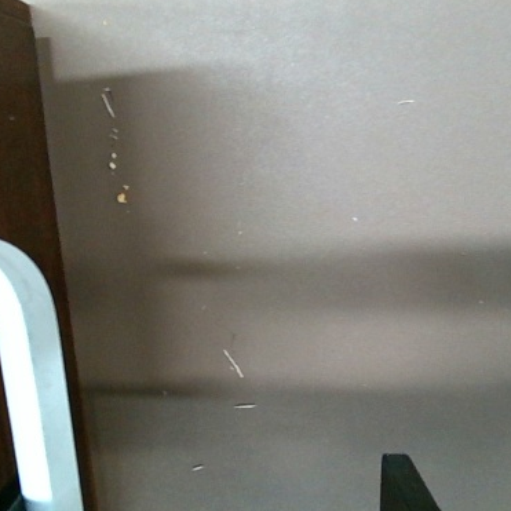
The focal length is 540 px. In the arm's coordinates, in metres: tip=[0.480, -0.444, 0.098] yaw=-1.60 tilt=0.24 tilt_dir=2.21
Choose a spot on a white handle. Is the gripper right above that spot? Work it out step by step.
White handle: at (2, 274)
Spot straight below the gripper: (279, 336)
Gap right in the image ≈ -0.035 m
Gap up in the image ≈ 0.071 m
Image right, in the arm's axes = (cos(yaw), sin(yaw)) = (cos(-1.60), sin(-1.60)) = (-0.029, -1.000)
Image up, in the arm's axes = (-sin(yaw), cos(yaw)) = (1.000, -0.029)
Move = gap right × image right + gap up × image up = -0.035 × (-0.029, -1.000) + 0.071 × (1.000, -0.029) = (0.072, 0.033) m
Target = tip + move = (0.480, -0.444) + (0.072, 0.033) = (0.552, -0.411) m
Distance to move = √(0.072² + 0.033²) = 0.079 m
Lined up (within 0.02 m)? 0.079 ≥ 0.02, so no
